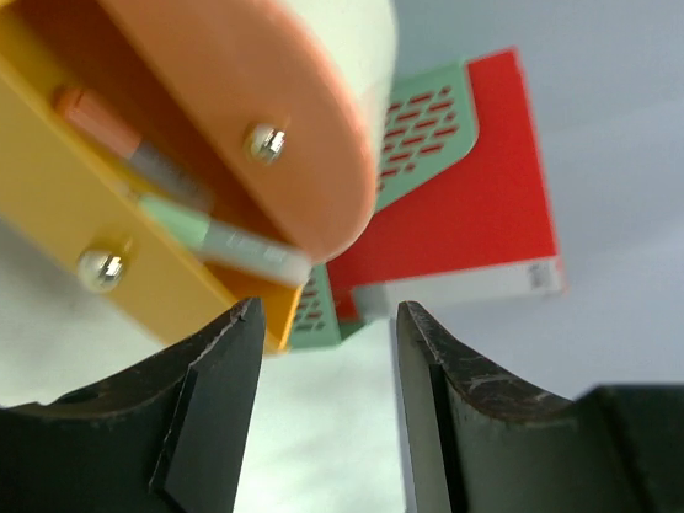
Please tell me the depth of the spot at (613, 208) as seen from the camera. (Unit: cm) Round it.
82 cm
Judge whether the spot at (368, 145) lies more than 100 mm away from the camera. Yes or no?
yes
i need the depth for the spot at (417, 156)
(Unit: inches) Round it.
18 in
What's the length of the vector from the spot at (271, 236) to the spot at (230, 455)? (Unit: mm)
232 mm
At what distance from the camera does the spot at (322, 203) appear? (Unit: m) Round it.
0.29 m
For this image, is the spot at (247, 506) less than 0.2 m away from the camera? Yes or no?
no
